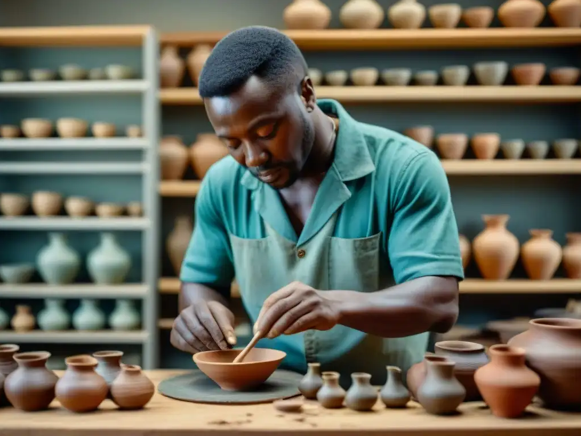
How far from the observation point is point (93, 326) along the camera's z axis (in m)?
4.34

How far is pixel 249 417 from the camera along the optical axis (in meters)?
1.48

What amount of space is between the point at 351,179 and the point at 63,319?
10.0 ft

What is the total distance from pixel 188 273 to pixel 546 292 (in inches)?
124

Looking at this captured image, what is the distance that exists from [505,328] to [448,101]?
1.77 m

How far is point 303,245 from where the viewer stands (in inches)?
79.7

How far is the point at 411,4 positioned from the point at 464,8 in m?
0.59

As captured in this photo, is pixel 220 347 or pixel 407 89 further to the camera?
pixel 407 89

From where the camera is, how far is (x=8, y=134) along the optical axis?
4376 millimetres

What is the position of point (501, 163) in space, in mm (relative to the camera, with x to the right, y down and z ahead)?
(1462, -379, 4359)

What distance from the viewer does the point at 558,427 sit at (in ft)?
4.63

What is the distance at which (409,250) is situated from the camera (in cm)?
187

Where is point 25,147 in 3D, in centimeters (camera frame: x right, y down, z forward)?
(-182, -49, 432)

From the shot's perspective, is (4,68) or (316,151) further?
(4,68)

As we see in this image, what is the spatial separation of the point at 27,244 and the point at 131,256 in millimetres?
811

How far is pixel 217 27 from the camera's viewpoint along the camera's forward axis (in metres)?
4.82

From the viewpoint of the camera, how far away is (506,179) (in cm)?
480

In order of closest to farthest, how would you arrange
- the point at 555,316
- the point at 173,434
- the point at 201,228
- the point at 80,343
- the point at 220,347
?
the point at 173,434 → the point at 220,347 → the point at 201,228 → the point at 555,316 → the point at 80,343

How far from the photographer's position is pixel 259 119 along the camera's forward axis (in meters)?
1.64

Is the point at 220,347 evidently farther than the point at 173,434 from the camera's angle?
Yes

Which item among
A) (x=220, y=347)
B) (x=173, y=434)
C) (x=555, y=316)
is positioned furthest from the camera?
(x=555, y=316)

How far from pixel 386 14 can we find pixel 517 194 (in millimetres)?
1696

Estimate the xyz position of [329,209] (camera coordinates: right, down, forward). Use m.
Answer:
(0.13, -0.03, 2.00)
